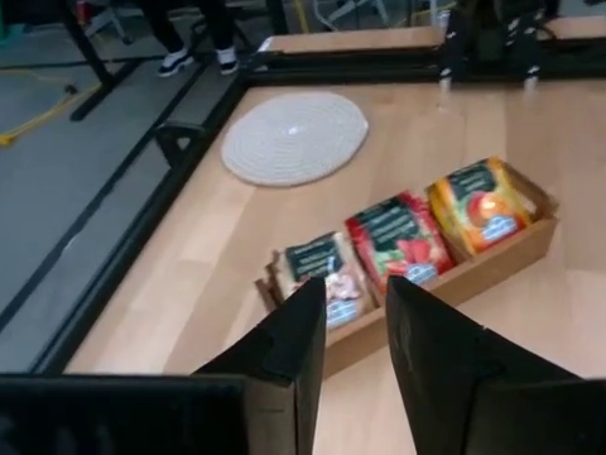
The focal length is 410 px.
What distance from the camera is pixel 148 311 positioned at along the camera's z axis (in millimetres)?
408

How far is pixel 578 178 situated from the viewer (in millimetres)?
408

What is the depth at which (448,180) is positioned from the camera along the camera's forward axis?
1.116ft

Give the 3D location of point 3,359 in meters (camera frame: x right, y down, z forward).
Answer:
(-1.078, 0.475, 1.480)

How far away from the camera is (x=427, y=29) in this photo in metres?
0.66

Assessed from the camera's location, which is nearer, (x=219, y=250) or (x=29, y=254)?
(x=219, y=250)

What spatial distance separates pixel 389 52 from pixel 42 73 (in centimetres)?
357.2

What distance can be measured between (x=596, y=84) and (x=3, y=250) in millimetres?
2257

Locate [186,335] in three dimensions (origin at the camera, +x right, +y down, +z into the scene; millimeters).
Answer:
(-108, 101, 382)

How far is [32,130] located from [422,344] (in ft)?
10.49

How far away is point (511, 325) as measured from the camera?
32.3 centimetres

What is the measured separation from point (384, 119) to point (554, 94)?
214mm

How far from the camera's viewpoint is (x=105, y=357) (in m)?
0.38

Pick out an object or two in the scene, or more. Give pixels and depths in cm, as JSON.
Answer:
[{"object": "tea sachets", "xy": [405, 234], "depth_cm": 33.2}]

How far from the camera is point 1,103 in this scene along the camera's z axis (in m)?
3.05

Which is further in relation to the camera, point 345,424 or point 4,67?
point 4,67

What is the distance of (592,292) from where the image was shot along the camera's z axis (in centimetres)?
32.7

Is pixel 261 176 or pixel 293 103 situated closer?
pixel 261 176
